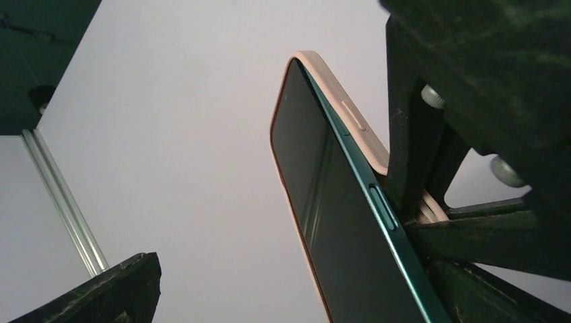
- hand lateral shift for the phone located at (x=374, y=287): right by 2.9 cm
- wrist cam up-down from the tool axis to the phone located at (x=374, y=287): down by 1.2 cm
